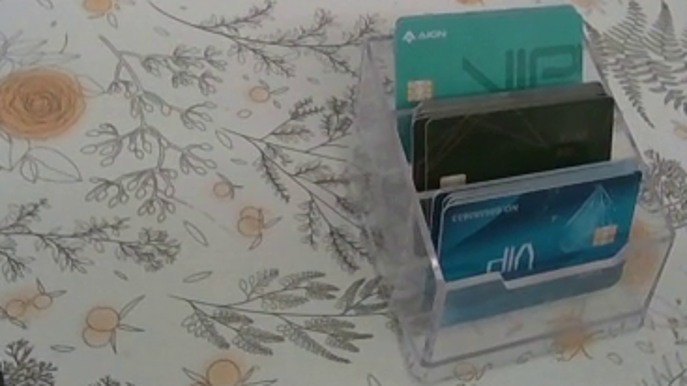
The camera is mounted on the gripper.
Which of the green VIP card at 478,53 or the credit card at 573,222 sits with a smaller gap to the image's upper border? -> the green VIP card
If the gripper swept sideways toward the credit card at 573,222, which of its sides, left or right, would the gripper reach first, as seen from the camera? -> left
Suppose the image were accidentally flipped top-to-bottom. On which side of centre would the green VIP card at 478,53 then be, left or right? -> right
